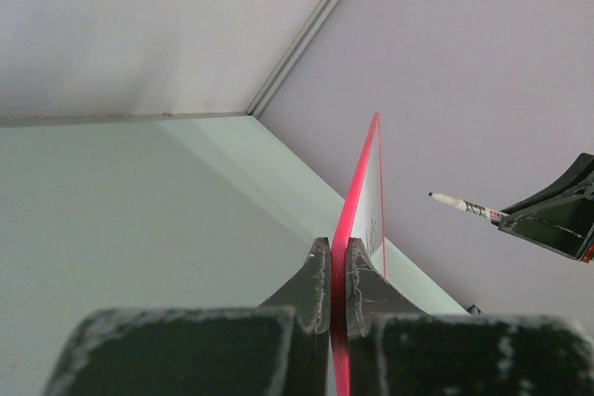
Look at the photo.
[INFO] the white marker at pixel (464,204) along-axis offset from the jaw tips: 14.8 cm
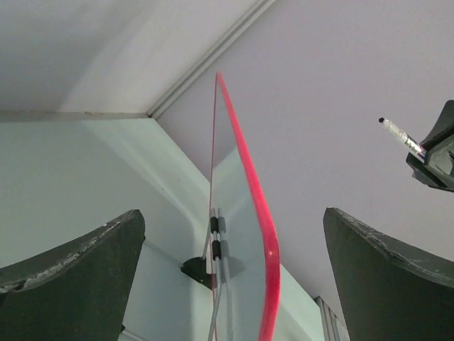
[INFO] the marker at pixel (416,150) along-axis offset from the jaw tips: 12.1 cm
